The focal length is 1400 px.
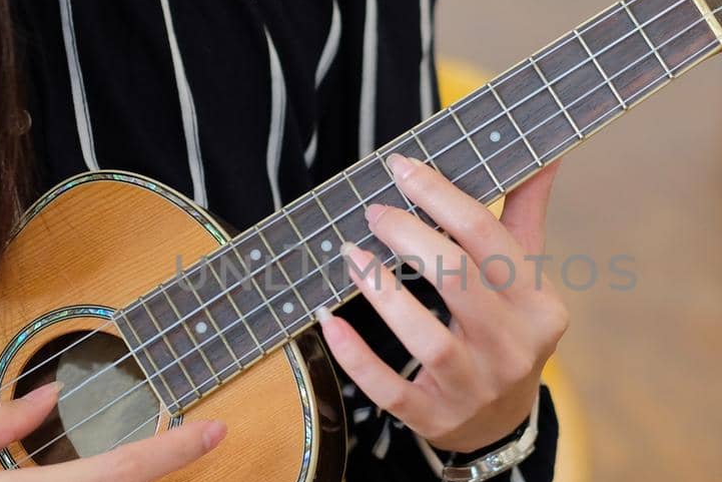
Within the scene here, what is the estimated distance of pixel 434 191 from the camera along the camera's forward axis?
24.5 inches

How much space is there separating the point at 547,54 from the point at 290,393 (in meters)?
0.20

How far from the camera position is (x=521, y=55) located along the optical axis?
10.7ft

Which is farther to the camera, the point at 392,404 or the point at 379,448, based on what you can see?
the point at 379,448

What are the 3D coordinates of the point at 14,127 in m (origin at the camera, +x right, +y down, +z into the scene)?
(-0.17, -0.05, 0.68)

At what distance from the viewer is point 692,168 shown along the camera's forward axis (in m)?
2.84

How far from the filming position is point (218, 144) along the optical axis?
760 mm

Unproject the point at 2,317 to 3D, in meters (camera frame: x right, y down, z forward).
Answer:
(-0.17, 0.04, 0.69)

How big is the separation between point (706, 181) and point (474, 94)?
2.21 m

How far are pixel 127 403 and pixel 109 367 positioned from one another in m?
0.02

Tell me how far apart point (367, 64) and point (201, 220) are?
16 centimetres

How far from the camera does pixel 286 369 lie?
0.67m

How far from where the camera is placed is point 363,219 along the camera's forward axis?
0.66 m

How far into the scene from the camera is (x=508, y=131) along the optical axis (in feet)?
2.13

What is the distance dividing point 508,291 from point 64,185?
0.23 metres

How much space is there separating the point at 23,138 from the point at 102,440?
0.16 m

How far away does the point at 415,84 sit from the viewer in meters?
0.80

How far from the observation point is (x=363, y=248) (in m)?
0.66

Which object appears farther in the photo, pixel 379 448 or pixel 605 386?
pixel 605 386

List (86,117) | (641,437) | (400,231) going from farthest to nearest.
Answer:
(641,437) > (86,117) > (400,231)

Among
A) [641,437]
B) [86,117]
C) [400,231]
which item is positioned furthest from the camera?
[641,437]

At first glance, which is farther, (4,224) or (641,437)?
(641,437)

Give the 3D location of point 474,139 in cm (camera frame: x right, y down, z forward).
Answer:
(5, -5, 65)
